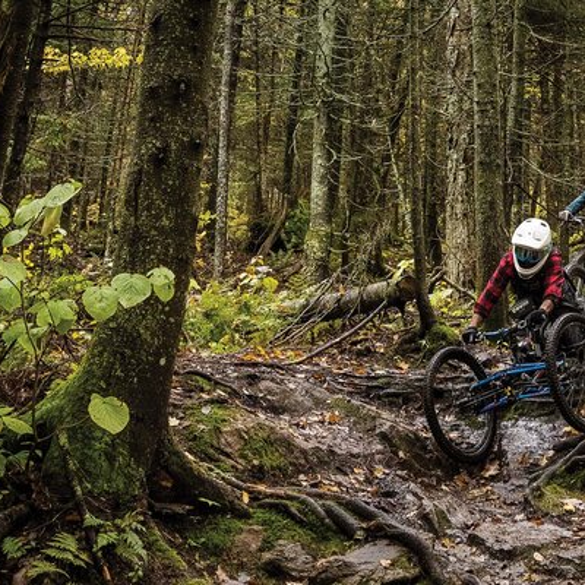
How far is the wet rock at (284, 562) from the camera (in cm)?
411.7
